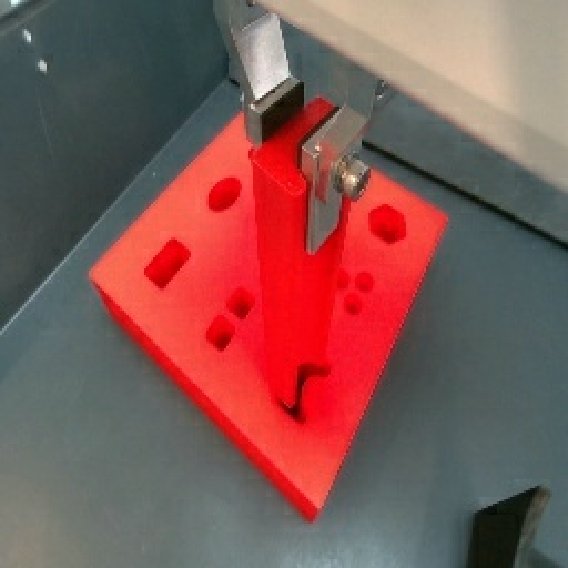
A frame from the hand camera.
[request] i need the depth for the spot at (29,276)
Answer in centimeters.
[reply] 33 cm
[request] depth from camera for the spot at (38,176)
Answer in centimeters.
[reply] 32 cm
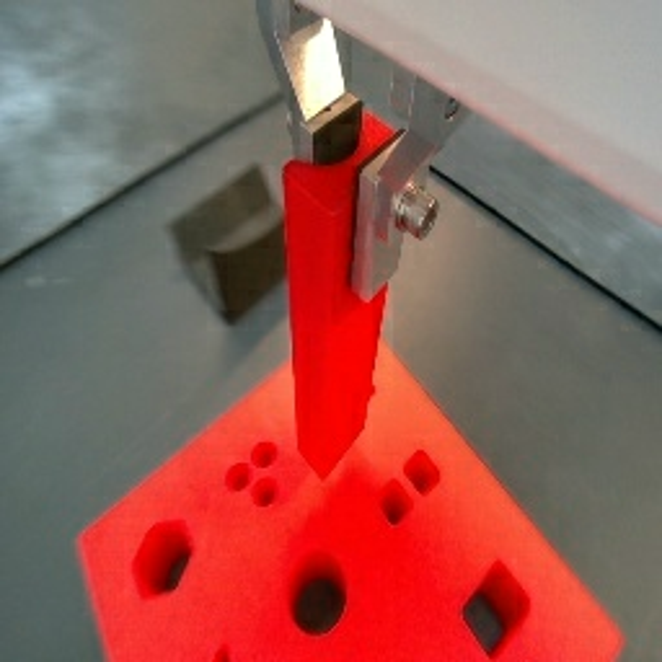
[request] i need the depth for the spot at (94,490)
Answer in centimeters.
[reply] 32 cm
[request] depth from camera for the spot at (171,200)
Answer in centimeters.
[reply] 50 cm
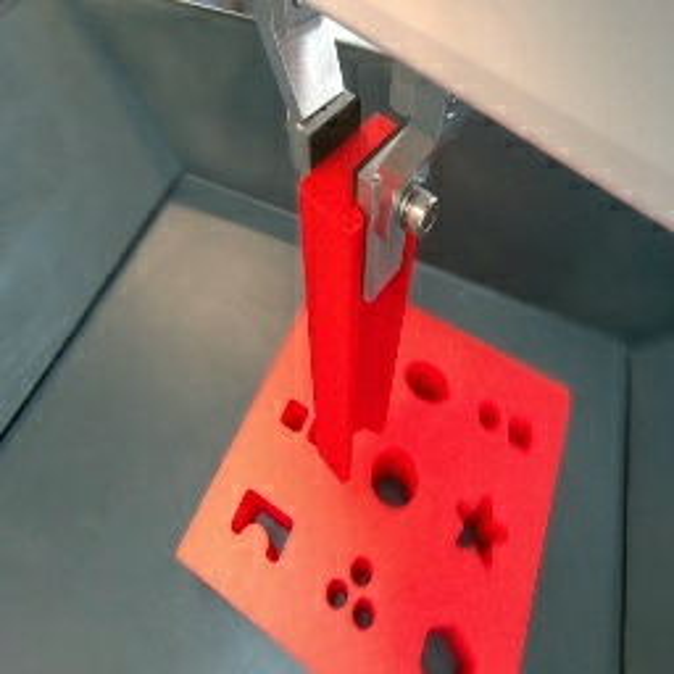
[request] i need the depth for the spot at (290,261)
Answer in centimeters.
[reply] 47 cm
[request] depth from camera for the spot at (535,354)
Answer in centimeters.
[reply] 41 cm
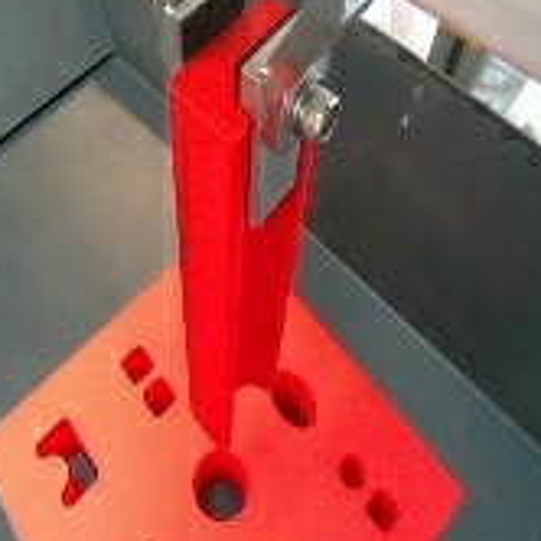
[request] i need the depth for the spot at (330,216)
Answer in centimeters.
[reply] 47 cm
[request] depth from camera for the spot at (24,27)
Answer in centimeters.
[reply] 49 cm
